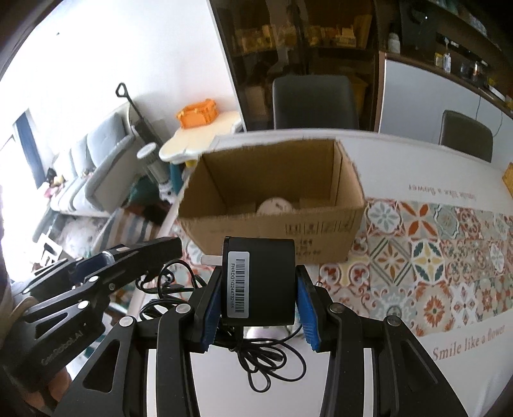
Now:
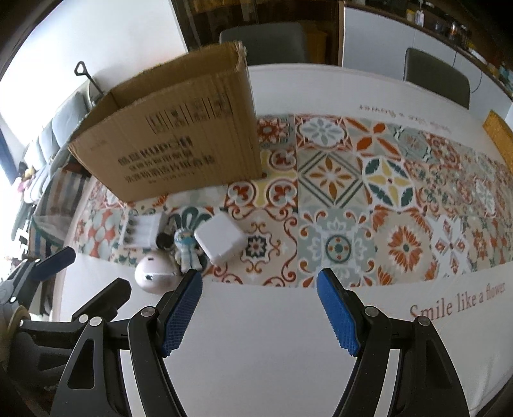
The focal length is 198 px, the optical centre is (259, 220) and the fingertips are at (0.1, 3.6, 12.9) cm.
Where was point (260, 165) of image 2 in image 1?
[346, 253]
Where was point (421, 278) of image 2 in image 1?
[442, 330]
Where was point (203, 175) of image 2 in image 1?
[305, 260]
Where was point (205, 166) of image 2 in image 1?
[311, 255]
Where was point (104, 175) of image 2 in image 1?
[216, 251]
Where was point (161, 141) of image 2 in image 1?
[286, 238]
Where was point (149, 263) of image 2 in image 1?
[264, 330]
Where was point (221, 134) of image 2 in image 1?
[335, 240]
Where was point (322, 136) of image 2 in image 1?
[384, 222]
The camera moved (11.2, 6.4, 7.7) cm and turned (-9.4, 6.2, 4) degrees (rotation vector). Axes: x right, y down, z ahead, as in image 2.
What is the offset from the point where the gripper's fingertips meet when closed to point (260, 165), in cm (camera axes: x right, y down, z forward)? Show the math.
In image 1: (346, 253)
Lens distortion: too large to triangulate
Estimated depth ≈ 23.7 cm
Right of the camera ≈ 0.1 cm
Down from the camera ≈ -6.8 cm
Offset = (right, down, depth) - fingertips = (0.1, -6.8, 23.7) - (0.1, 3.6, 12.9) = (0.0, -10.4, 10.8) cm
Is that point where the fingertips would close? no
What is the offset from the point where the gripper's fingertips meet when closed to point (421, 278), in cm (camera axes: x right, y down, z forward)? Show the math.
In image 1: (442, 330)
Lens distortion: too large to triangulate
Estimated depth ≈ 17.0 cm
Right of the camera ≈ 19.3 cm
Down from the camera ≈ 6.9 cm
Offset = (right, down, depth) - fingertips = (19.3, 6.9, 17.0) - (0.1, 3.6, 12.9) = (19.2, 3.3, 4.1) cm
Is that point where the fingertips would close? no
